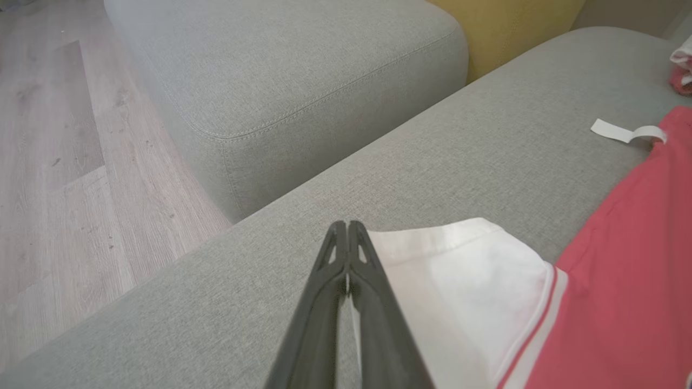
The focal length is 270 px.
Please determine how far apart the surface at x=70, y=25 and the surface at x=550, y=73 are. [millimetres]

Just about 2529 mm.

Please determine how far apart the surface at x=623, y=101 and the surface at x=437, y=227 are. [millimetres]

Just about 285 mm.

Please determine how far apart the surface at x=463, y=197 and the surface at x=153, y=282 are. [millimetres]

Just about 271 mm.

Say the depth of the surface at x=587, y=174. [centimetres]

Estimated at 21.7 cm.

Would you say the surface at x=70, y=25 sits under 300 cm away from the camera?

yes

